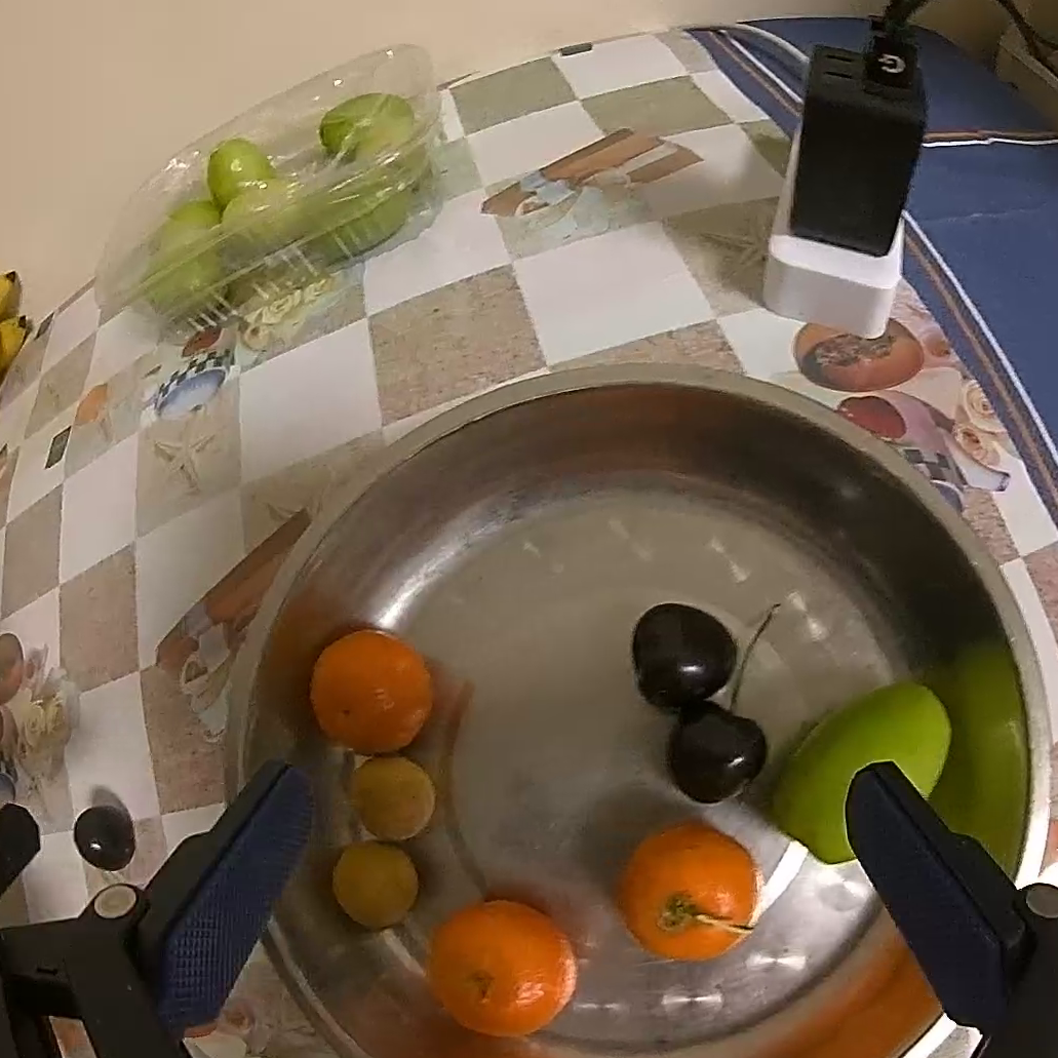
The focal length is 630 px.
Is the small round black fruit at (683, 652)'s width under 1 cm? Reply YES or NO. NO
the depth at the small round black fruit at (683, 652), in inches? 6.4 in
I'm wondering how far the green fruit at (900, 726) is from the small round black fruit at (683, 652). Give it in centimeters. 6.1 cm
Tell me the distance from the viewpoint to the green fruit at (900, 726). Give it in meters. 0.142 m
